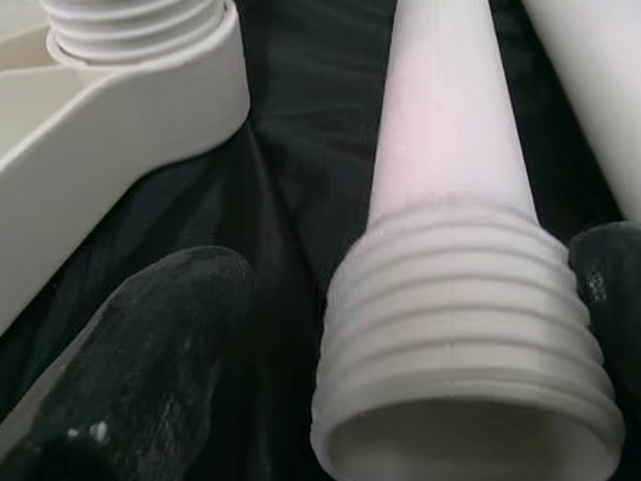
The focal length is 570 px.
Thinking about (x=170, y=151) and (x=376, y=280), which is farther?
(x=170, y=151)

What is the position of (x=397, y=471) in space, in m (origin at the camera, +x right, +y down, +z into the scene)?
(0.012, 0.037, 0.090)

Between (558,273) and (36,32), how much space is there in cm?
16.6

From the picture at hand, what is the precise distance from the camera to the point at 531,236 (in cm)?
8.7

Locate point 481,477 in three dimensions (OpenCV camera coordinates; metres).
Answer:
(0.026, 0.038, 0.089)

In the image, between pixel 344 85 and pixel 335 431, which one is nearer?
pixel 335 431

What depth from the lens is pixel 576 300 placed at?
0.269 ft

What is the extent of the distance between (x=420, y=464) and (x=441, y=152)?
5.6cm

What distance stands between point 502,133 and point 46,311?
0.117 meters

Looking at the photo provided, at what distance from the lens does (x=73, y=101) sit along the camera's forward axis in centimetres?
14.2

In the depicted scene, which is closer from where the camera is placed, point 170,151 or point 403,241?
point 403,241

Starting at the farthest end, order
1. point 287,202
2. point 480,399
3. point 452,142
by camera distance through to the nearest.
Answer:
point 287,202, point 452,142, point 480,399

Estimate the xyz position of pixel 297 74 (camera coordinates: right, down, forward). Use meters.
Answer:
(-0.009, -0.063, 0.207)

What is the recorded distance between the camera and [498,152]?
0.111m

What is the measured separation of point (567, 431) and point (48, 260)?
0.124 meters

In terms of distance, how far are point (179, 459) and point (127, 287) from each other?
2.5 centimetres

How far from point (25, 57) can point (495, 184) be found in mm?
147

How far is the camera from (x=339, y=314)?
0.089 m

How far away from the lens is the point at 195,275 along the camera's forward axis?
0.085m

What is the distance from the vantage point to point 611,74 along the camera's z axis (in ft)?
0.464

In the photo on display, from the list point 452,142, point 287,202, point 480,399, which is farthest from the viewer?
point 287,202

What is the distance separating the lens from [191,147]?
0.179m

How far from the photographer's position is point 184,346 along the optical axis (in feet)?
0.232
